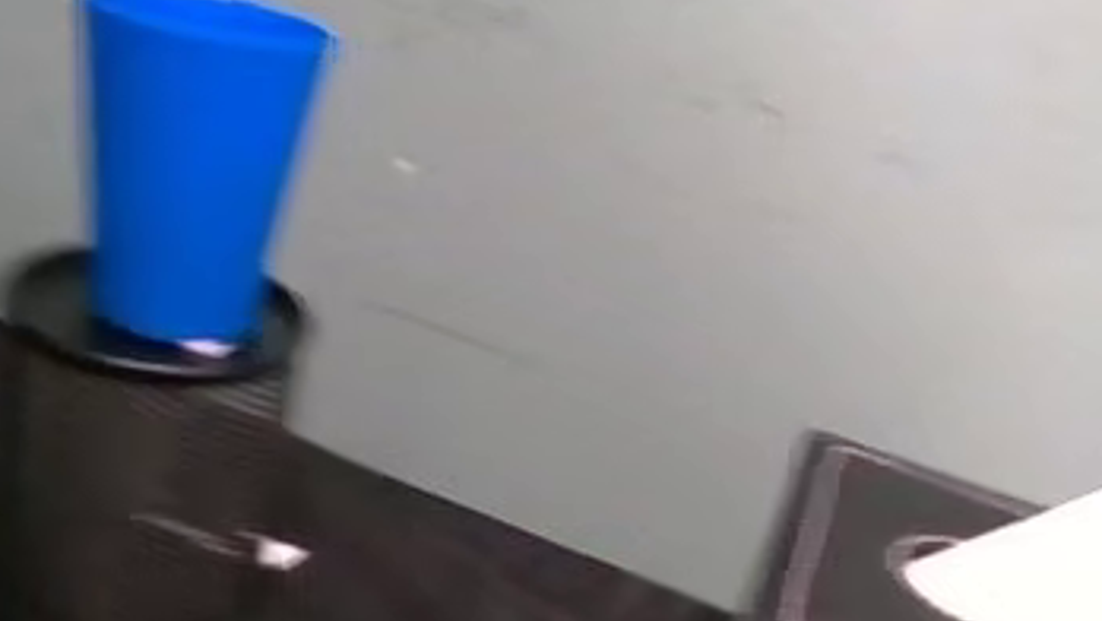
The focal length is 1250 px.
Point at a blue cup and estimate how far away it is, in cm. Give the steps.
Pixel: (201, 77)
Edges: (93, 163), (292, 163)
Apparent size = 292 − 93 = 199 px
Actual size ≈ 4.9 cm
Distance = focal length × actual size / apparent size = 1250 × 4.9 / 199 = 30.8 cm
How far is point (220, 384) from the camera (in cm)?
31.6
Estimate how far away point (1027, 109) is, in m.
0.60
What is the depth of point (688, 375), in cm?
71.2
